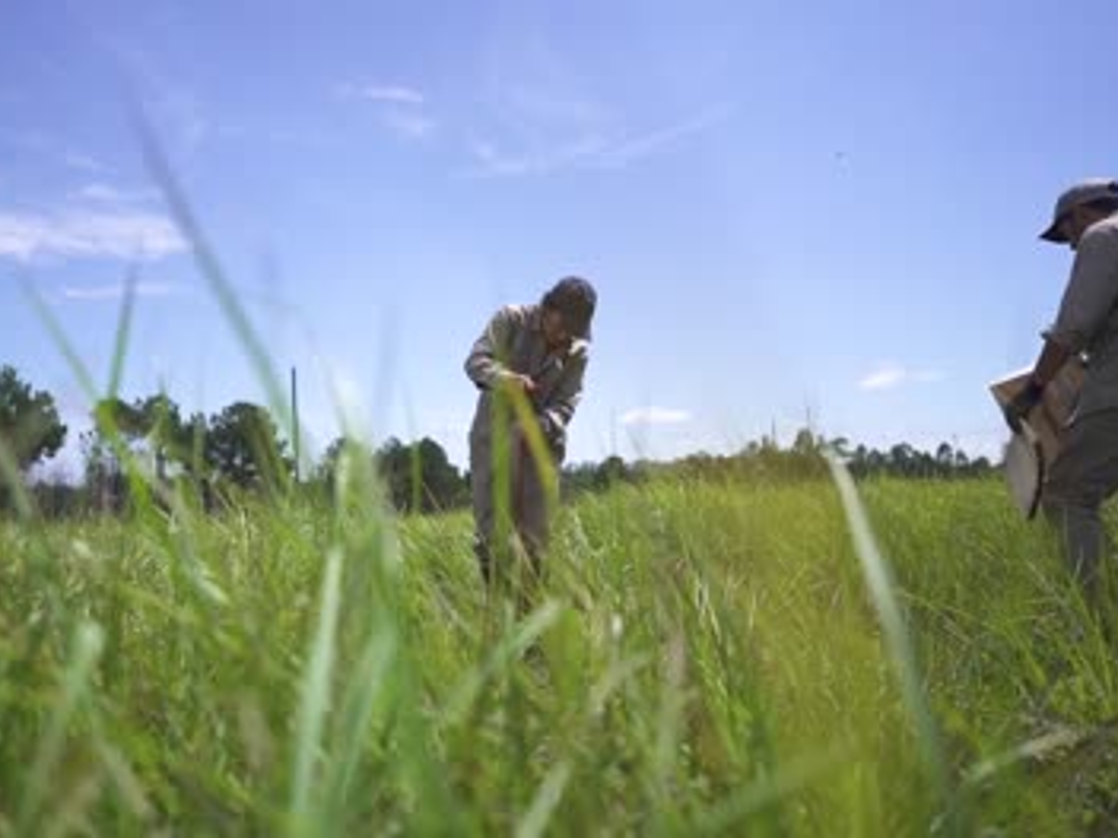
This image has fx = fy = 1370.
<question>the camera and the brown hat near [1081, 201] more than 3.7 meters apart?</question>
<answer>yes</answer>
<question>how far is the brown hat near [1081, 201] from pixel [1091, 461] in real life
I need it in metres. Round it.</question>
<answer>1.0 meters</answer>
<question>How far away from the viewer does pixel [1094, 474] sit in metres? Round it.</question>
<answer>4.7 meters</answer>
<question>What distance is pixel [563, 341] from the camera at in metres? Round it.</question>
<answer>5.3 meters</answer>
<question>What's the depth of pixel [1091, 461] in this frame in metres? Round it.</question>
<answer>4.8 meters</answer>
